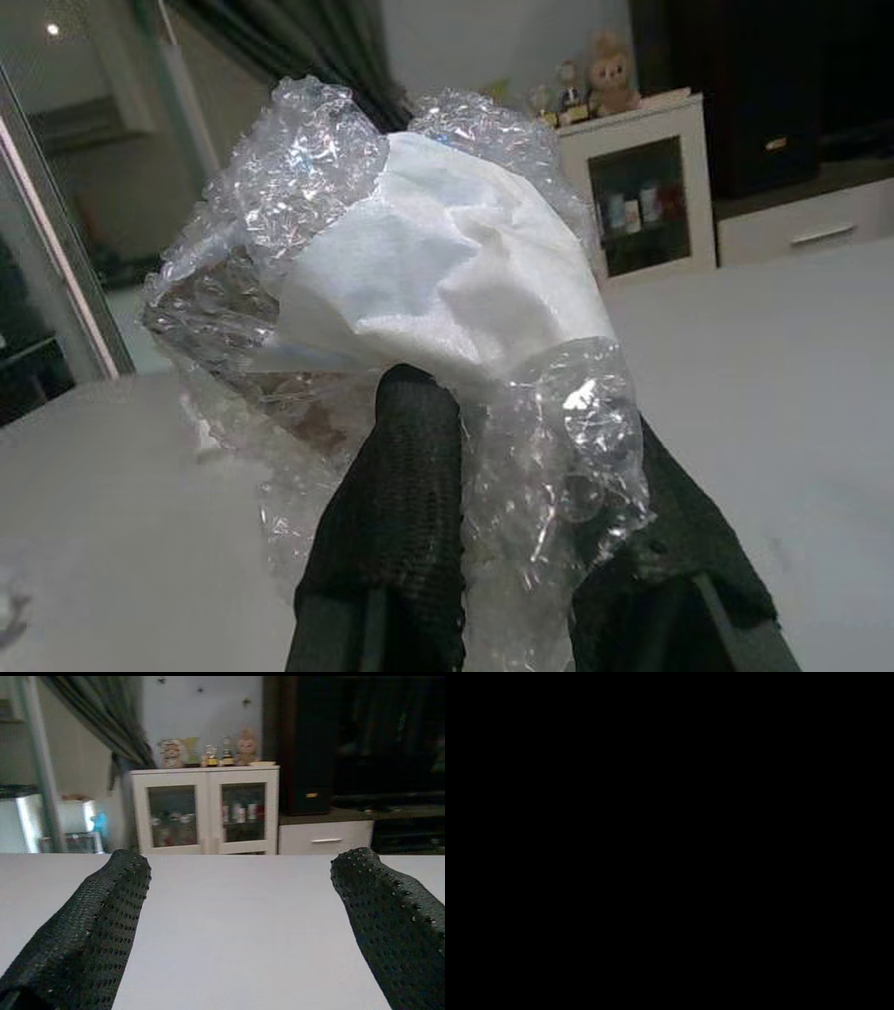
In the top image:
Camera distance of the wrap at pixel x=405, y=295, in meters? Maybe 0.089 m.
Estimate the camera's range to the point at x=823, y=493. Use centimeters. 25.9 cm or so.
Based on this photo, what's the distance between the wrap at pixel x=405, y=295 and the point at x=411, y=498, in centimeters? Estimated: 3.6 cm.
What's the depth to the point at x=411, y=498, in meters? 0.062 m.
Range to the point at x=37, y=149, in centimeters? 118.3 cm from the camera.
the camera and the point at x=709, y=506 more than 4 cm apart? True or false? true
